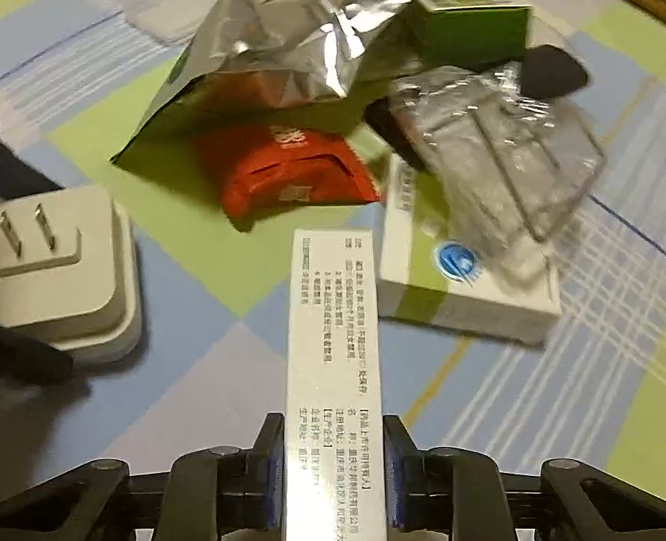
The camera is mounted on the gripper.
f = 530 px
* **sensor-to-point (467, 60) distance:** 10.3 in
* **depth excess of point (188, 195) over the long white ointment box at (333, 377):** 3.3 in
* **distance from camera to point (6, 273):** 6.0 in
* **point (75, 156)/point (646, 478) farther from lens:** point (75, 156)
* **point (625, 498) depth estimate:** 2.8 in
